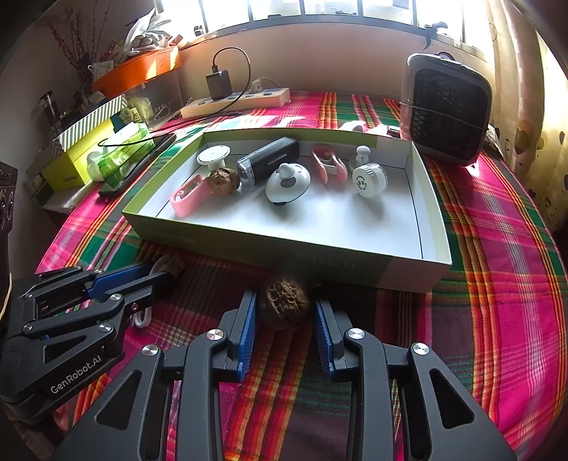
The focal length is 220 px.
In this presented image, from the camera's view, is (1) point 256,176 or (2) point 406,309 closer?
(2) point 406,309

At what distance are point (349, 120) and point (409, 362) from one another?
340 millimetres

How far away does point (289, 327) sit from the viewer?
0.338 feet

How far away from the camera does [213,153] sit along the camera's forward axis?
19.4cm

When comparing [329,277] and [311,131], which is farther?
[311,131]

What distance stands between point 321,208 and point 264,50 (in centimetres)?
51.8

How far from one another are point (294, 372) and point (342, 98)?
488mm

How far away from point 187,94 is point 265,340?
0.71m

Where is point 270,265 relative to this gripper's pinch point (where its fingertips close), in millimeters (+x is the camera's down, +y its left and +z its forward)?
(-19, 9, 7)

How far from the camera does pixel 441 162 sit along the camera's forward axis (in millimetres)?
207

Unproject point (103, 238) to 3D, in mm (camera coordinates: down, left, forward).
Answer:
(1, 207, 190)

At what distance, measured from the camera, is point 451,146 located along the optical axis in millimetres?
183

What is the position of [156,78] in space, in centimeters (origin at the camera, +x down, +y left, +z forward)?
(-42.0, 33.4, 38.9)

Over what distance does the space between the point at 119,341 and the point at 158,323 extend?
5.5cm

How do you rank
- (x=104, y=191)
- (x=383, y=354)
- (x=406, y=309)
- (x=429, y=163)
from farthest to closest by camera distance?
(x=104, y=191) > (x=429, y=163) > (x=406, y=309) > (x=383, y=354)

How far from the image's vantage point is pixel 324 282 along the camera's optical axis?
0.432 ft

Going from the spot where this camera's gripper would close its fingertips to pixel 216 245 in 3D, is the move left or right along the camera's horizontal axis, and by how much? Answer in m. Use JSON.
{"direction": "left", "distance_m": 0.044}

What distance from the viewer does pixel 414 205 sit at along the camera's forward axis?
164 millimetres

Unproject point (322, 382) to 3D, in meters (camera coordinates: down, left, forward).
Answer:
(0.076, -0.021, 0.095)

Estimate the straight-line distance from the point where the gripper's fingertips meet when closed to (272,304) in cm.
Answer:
2.8

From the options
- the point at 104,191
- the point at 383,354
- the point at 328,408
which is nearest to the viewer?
the point at 383,354

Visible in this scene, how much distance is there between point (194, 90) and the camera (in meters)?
0.51

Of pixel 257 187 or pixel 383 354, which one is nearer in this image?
pixel 383 354

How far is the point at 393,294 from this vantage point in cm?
12.0

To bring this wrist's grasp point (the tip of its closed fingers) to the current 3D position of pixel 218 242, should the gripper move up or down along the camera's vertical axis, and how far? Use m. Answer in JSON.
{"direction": "up", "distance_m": 0.034}

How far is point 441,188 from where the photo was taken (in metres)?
0.18

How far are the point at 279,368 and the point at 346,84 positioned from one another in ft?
1.90
